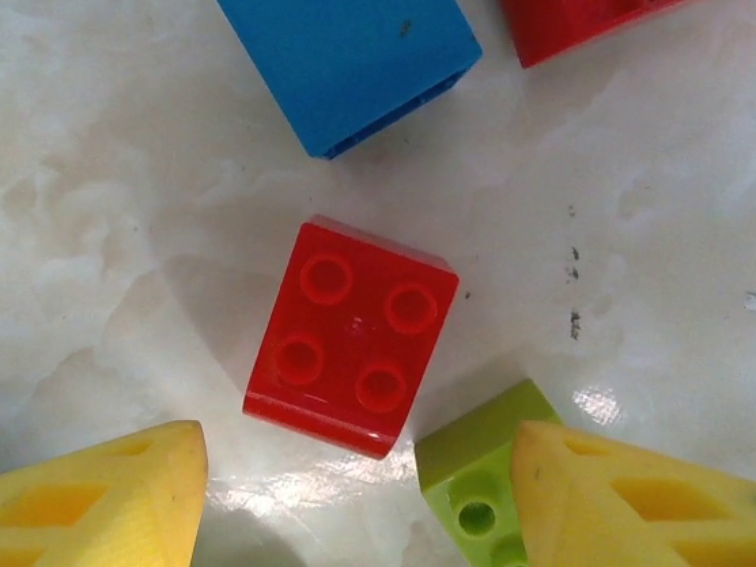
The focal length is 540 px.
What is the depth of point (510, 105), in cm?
11.4
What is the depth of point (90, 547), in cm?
5.6
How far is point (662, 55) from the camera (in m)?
0.112
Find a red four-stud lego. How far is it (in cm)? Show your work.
Position in the image: (350, 335)
Edges: (272, 311), (427, 365)
Size in pixels = √((427 - 272)² + (365 - 311)²) = 164 px
Actual size ≈ 3.1 cm
Distance from the camera = focal length · actual size / size in pixels = 540 · 3.1 / 164 = 10.2 cm
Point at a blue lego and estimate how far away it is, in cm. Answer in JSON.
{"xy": [337, 23], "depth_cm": 8.2}
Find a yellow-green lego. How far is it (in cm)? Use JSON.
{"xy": [472, 486], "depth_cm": 10.4}
